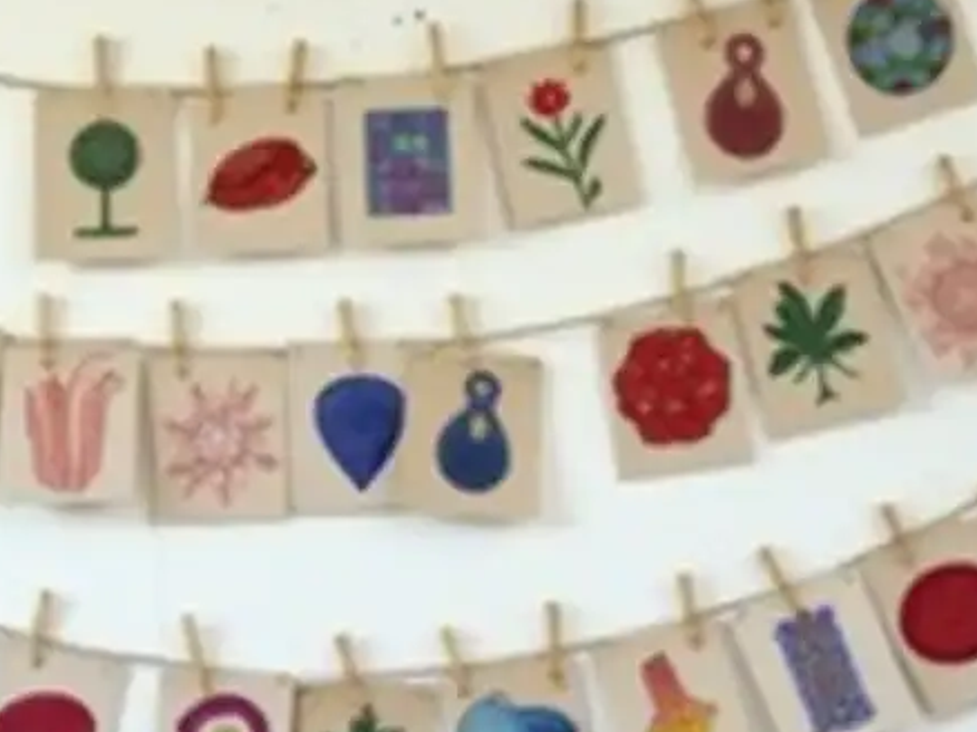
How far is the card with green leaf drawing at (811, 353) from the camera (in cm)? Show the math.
Edge pixels: (791, 254), (843, 426)
True size ≈ 18.8 cm
Apparent size = √((843 - 791)² + (426 - 254)²) = 180 px
Focal length ≈ 3270 px
Distance from the camera = focal length · true size / apparent size = 3270 · 18.8 / 180 = 341.5 cm
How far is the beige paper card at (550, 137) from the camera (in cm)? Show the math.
Edge pixels: (542, 51), (577, 223)
True size ≈ 18.6 cm
Apparent size = √((577 - 542)² + (223 - 51)²) = 176 px
Distance from the camera = focal length · true size / apparent size = 3270 · 18.6 / 176 = 345.6 cm
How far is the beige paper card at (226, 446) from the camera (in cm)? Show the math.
Edge pixels: (218, 349), (218, 524)
True size ≈ 18.5 cm
Apparent size = 524 - 349 = 175 px
Distance from the camera = focal length · true size / apparent size = 3270 · 18.5 / 175 = 345.7 cm
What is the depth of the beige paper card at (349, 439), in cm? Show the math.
Edge pixels: (347, 344), (347, 514)
True size ≈ 17.9 cm
Apparent size = 514 - 344 = 170 px
Distance from the camera = focal length · true size / apparent size = 3270 · 17.9 / 170 = 344.3 cm
